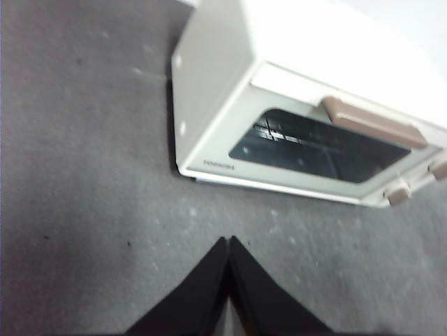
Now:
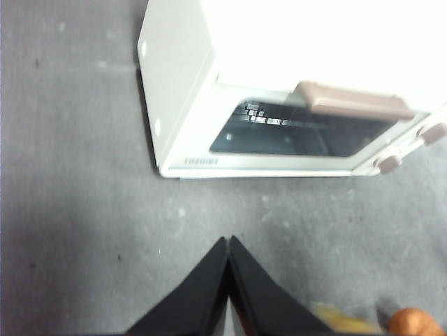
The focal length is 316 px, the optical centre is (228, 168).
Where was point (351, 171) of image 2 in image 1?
[360, 199]
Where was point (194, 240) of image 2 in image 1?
[202, 240]
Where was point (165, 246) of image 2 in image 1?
[174, 241]
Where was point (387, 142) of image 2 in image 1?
[398, 174]
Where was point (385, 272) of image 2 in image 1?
[386, 304]
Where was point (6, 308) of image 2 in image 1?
[16, 272]
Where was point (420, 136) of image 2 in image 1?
[431, 171]
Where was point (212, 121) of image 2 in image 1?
[235, 122]
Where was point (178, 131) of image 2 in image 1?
[202, 129]
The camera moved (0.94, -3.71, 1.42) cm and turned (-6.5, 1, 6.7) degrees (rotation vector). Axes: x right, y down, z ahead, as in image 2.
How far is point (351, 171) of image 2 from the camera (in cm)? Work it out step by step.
Same point in image 1: (360, 199)
Lens distortion: small
Without the rotation = (360, 199) rotated by (6.5, -1, -6.7) degrees = (354, 148)
Disparity in y = 148 - 171 = -23 px
Pixels from centre = 148 - 168 = -20 px
Depth = (focal length · move down - pixels from centre · move ahead) / disparity = (316 · (-3.71) - (-20) · 1.42) / (-23) = (-1172.36 - (-28.4)) / (-23) = -1143.96 / (-23) = 49.7 cm
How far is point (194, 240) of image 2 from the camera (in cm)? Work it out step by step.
Same point in image 1: (202, 240)
Lens distortion: small
Without the rotation = (202, 240) rotated by (6.5, -1, -6.7) degrees = (203, 206)
Disparity in y = 206 - 240 = -34 px
Pixels from centre = 206 - 168 = 38 px
Depth = (focal length · move down - pixels from centre · move ahead) / disparity = (316 · (-3.71) - 38 · 1.42) / (-34) = (-1172.36 - 53.96) / (-34) = -1226.32 / (-34) = 36.1 cm
